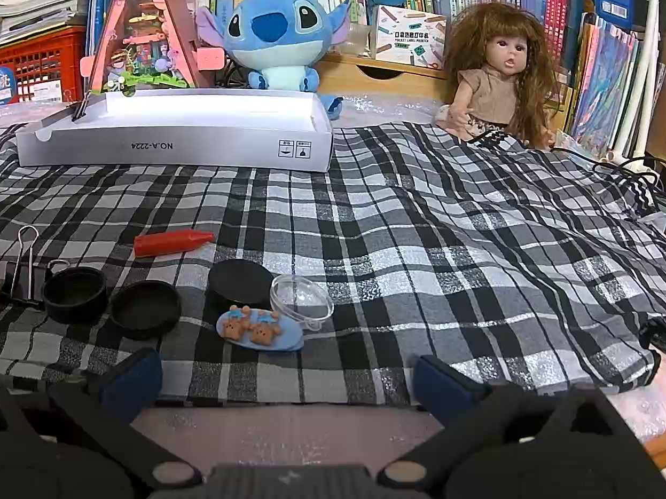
the blue bear plate at (x=260, y=331) z distance from camera (centimetres) = 16.0
the black lid at (x=241, y=280) aperture needed (centimetres) = 2.9
the white box at (x=174, y=144)-the doll at (x=498, y=78) closer to camera = white box
the black lid at (x=241, y=280) camera distance (centimetres) = 18.7
